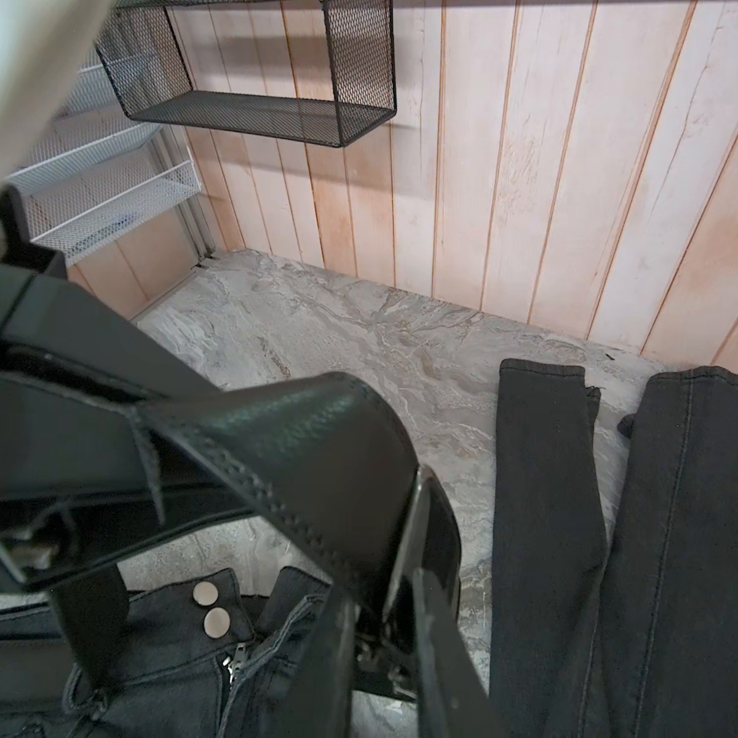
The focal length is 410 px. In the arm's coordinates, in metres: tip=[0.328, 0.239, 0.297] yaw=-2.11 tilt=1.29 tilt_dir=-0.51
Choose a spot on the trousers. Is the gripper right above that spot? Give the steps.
Trousers: pixel (652, 634)
Going straight down, the gripper lands at: (391, 598)
Gap right in the image ≈ 0.171 m
Gap up in the image ≈ 0.065 m (measured in the arm's xy plane; from this camera angle, the point appears below the landing spot)
Image right, in the arm's axes = (cos(yaw), sin(yaw)) = (cos(-2.11), sin(-2.11)) = (-0.513, -0.858)
Image up, in the arm's axes = (-sin(yaw), cos(yaw)) = (0.858, -0.513)
Move = gap right × image right + gap up × image up = 0.171 × (-0.513, -0.858) + 0.065 × (0.858, -0.513) = (-0.032, -0.180) m
New position = tip + move = (0.328, 0.239) + (-0.032, -0.180) = (0.296, 0.059) m
Length of the move = √((-0.032)² + (-0.180)²) = 0.183 m
Lined up (within 0.02 m)? 0.183 ≥ 0.02, so no
